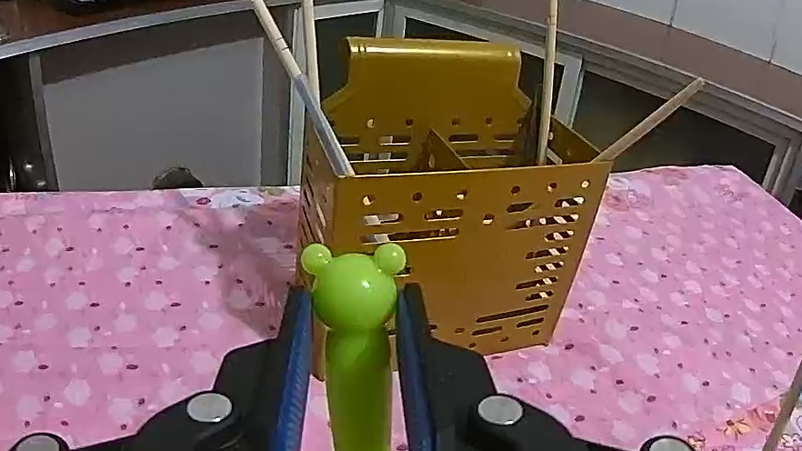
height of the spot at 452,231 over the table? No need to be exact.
9 centimetres
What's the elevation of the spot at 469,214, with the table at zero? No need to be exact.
10 centimetres
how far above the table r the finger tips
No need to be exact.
15 centimetres
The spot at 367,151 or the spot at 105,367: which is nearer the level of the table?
the spot at 105,367
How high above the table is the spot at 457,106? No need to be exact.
12 centimetres
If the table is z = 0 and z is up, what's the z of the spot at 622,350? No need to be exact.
0 centimetres
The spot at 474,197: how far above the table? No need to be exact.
11 centimetres
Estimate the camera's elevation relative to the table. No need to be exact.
24 centimetres
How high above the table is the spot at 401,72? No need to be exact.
14 centimetres
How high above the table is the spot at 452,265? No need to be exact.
7 centimetres
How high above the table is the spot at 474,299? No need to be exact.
5 centimetres
